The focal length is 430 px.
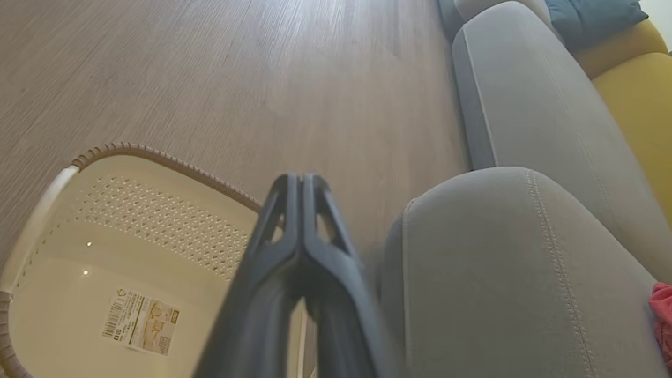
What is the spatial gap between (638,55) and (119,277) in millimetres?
1906

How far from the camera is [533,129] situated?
117.3 centimetres

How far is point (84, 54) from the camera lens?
573mm

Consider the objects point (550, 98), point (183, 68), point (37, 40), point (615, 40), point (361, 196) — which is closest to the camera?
point (37, 40)

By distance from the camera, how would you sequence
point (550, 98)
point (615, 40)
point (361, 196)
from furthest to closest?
point (615, 40)
point (550, 98)
point (361, 196)

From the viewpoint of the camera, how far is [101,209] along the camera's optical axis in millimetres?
458

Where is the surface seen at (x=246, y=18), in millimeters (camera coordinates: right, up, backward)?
(-189, 357, -870)

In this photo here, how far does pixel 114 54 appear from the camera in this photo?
23.90 inches

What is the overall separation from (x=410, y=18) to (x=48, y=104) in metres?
1.348

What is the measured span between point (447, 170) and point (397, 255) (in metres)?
0.573

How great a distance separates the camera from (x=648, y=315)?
60.1 centimetres

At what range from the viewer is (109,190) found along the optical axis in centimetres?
43.2

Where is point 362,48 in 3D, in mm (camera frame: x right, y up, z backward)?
(72, 393, -1185)

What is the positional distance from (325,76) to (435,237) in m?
0.488

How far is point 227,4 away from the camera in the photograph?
2.765ft

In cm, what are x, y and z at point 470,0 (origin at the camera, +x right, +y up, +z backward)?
(53.3, 74.7, -166.9)

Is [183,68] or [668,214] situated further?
[668,214]

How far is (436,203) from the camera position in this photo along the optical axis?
2.372ft

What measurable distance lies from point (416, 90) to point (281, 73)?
0.577 meters

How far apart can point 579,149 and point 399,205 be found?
468 mm

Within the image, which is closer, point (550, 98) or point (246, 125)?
point (246, 125)

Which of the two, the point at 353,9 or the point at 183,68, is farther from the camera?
the point at 353,9

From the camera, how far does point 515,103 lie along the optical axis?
1.259 m
